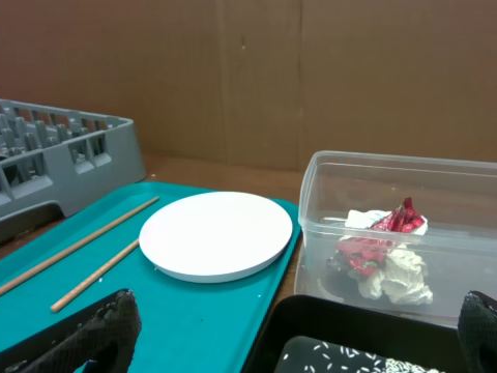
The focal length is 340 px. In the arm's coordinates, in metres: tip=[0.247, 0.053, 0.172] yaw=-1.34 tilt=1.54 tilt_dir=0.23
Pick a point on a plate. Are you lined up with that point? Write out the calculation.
Plate: at (213, 237)
Spot straight below the gripper: below the image
Offset right in the image ≈ -0.103 m
Offset up in the image ≈ 0.285 m
Image right, in the arm's axes = (cos(yaw), sin(yaw)) = (cos(-1.34), sin(-1.34)) = (0.229, -0.973)
Image up, in the arm's axes = (-sin(yaw), cos(yaw)) = (0.973, 0.229)
Move = offset right * image right + offset up * image up = -0.103 * (0.229, -0.973) + 0.285 * (0.973, 0.229) = (0.254, 0.165) m
New position = tip + move = (0.247, 0.053) + (0.254, 0.165) = (0.501, 0.218) m
Distance to move = sqrt(0.254^2 + 0.165^2) = 0.303 m
Lined up (within 0.02 m)? 0.303 >= 0.02, so no
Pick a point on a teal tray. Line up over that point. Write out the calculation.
Teal tray: at (202, 317)
Spot straight below the gripper: below the image
Offset right in the image ≈ -0.085 m
Offset up in the image ≈ 0.161 m
Image right, in the arm's axes = (cos(yaw), sin(yaw)) = (cos(-1.34), sin(-1.34)) = (0.229, -0.973)
Image up, in the arm's axes = (-sin(yaw), cos(yaw)) = (0.973, 0.229)
Move = offset right * image right + offset up * image up = -0.085 * (0.229, -0.973) + 0.161 * (0.973, 0.229) = (0.137, 0.120) m
New position = tip + move = (0.247, 0.053) + (0.137, 0.120) = (0.384, 0.173) m
Distance to move = sqrt(0.137^2 + 0.120^2) = 0.182 m
Lined up before the move (within 0.02 m)? 0.182 >= 0.02, so no
